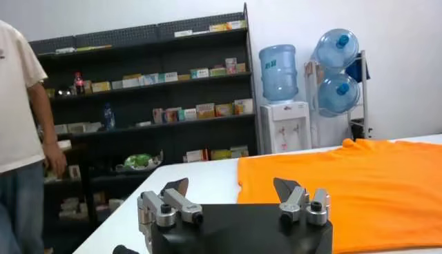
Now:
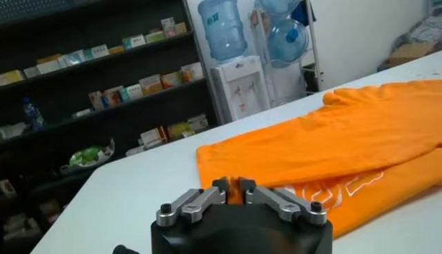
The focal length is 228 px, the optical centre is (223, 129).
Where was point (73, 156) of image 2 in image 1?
[129, 158]
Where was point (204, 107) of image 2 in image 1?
[248, 139]
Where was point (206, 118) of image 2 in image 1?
[247, 150]
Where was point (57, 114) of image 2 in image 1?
[125, 121]
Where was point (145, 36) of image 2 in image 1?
[209, 70]
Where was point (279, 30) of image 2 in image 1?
[331, 82]
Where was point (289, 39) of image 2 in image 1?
[339, 92]
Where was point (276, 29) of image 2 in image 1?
[328, 81]
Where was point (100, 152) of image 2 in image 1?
[150, 160]
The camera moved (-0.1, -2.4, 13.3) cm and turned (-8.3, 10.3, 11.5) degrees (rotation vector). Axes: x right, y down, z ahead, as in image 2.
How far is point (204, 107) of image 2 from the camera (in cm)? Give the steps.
Match in image 1: (248, 139)
Lens distortion: small
Corrected for the turn = (248, 139) rotated by (8.3, -10.3, -11.5) degrees = (205, 105)
Shift in y = 105 - 107 = -2 px, too small to triangulate
Depth by eye ≈ 185.7 cm
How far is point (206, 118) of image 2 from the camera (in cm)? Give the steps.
Match in image 1: (247, 150)
Lens distortion: small
Corrected for the turn = (247, 150) rotated by (8.3, -10.3, -11.5) degrees = (206, 116)
Shift in y = 116 - 118 = -2 px, too small to triangulate
Depth by eye ≈ 180.3 cm
